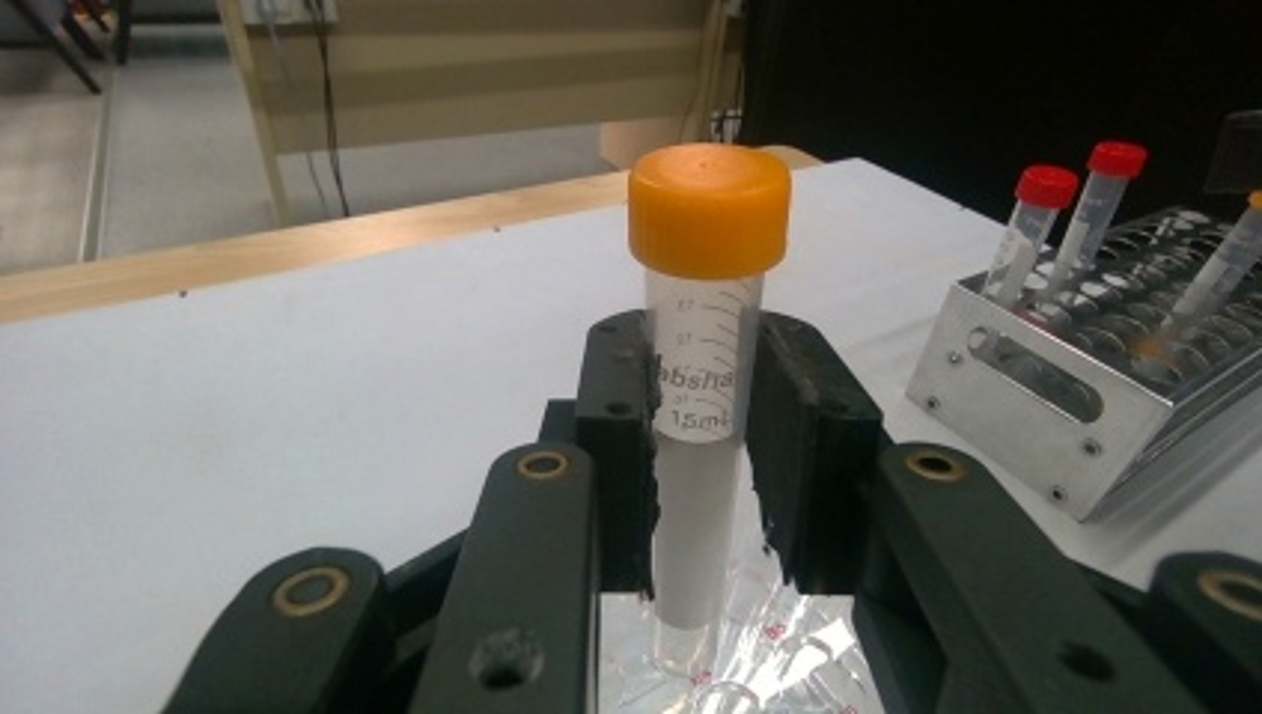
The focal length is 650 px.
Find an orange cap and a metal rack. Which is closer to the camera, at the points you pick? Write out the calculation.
Orange cap: at (709, 209), depth ≈ 7.0 cm
Metal rack: at (1043, 403), depth ≈ 29.3 cm
Depths: 7.0 < 29.3
Closer: orange cap
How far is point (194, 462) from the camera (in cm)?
28.1
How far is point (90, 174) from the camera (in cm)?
207.9
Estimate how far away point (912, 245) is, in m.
0.514
